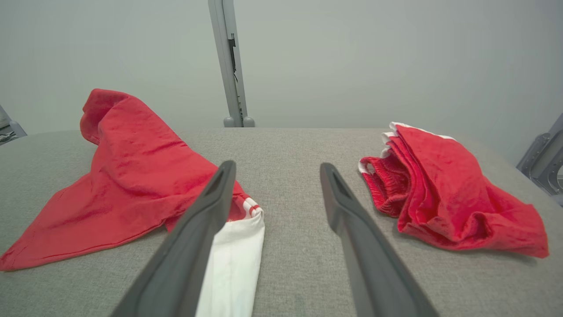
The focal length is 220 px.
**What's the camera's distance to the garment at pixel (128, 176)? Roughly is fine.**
Somewhere near 257 mm.

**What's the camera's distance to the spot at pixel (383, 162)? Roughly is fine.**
Somewhere near 277 mm.

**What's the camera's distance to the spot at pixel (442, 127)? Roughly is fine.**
Somewhere near 678 mm.

